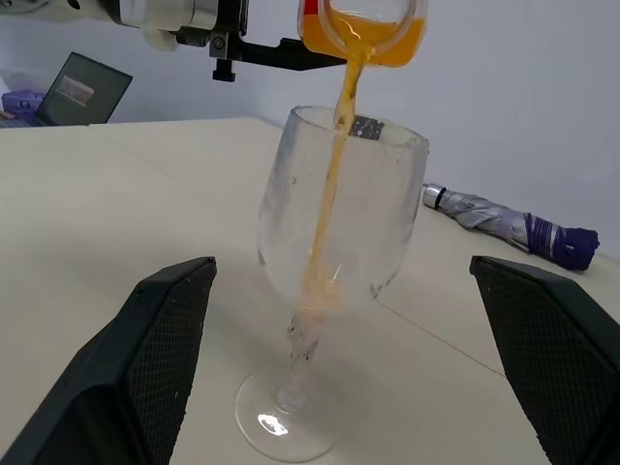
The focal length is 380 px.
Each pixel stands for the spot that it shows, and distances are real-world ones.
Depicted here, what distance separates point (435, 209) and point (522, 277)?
54.4 centimetres

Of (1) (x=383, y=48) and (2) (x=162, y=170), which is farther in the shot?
(2) (x=162, y=170)

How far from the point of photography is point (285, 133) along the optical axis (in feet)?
0.53

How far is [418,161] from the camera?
0.526 ft

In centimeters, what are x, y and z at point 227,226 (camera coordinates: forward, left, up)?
(42.3, 8.7, 0.7)

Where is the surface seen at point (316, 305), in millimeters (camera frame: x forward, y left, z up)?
(176, -5, -34)

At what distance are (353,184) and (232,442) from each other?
15.7 cm

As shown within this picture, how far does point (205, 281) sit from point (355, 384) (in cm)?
19.7

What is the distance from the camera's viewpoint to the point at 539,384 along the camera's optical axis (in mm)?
74

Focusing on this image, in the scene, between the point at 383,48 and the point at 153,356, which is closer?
the point at 153,356

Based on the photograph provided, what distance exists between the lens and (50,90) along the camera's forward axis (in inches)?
42.36

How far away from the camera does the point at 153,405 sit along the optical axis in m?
0.06

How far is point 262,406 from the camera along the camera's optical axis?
231mm

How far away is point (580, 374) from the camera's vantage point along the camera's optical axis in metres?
0.06

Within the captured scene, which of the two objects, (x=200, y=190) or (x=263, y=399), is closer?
(x=263, y=399)

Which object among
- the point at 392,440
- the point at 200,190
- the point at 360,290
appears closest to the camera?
the point at 360,290

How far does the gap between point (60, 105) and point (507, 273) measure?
1257mm

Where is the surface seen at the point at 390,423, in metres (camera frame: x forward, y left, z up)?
(0.238, -0.054, -0.120)

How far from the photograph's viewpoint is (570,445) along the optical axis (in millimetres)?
66

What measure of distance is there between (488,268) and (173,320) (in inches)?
2.92

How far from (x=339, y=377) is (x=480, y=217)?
1.235 ft

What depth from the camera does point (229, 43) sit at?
0.24 metres

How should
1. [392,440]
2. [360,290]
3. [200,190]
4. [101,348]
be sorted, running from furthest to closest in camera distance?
[200,190], [392,440], [360,290], [101,348]
